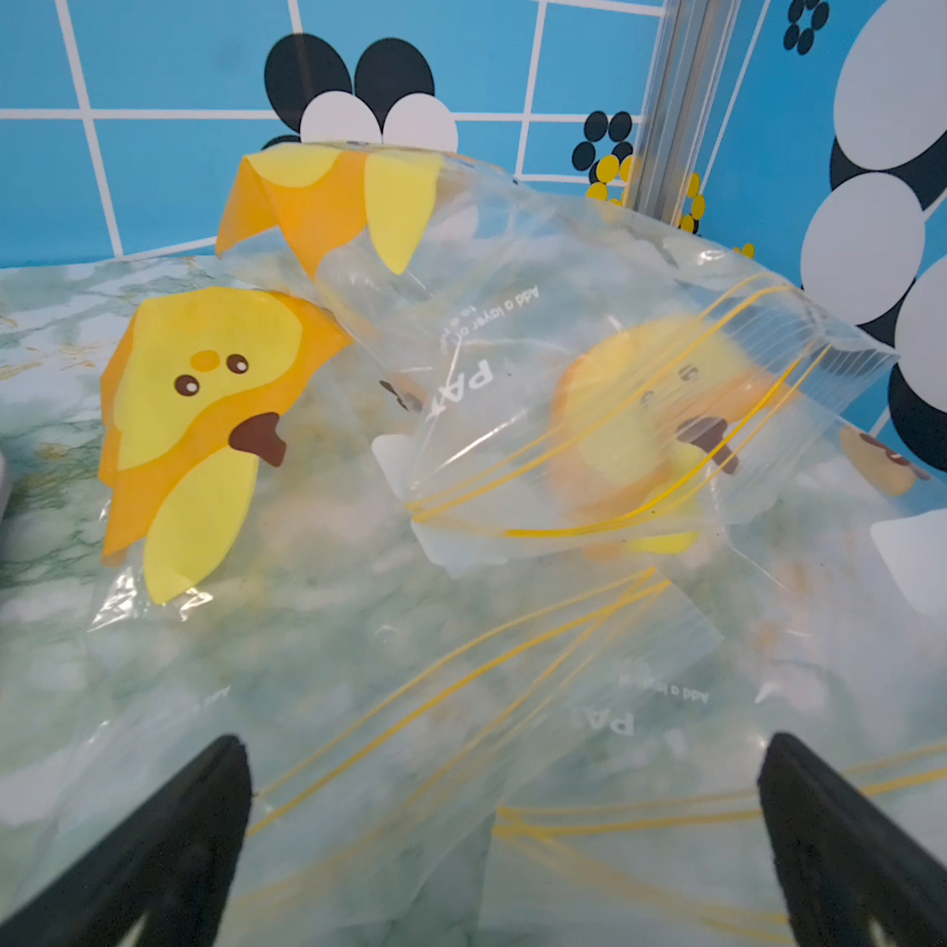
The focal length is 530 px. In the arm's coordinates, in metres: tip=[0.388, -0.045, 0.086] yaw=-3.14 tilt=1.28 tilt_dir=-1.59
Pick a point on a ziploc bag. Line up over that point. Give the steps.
Ziploc bag: at (905, 656)
Where the gripper would land: (471, 869)
Offset right in the image ≈ 0.162 m
Offset up in the image ≈ 0.066 m
Image right, in the arm's axes = (cos(yaw), sin(yaw)) = (cos(-3.14), sin(-3.14)) = (-1.000, -0.002)
Image up, in the arm's axes = (-sin(yaw), cos(yaw)) = (0.002, -1.000)
Move = offset right * image right + offset up * image up = 0.162 * (-1.000, -0.002) + 0.066 * (0.002, -1.000) = (-0.162, -0.066) m
New position = tip + move = (0.388, -0.045) + (-0.162, -0.066) = (0.226, -0.111) m
Length of the move = sqrt((-0.162)^2 + (-0.066)^2) = 0.175 m
Already lined up (within 0.02 m)? 0.175 >= 0.02, so no
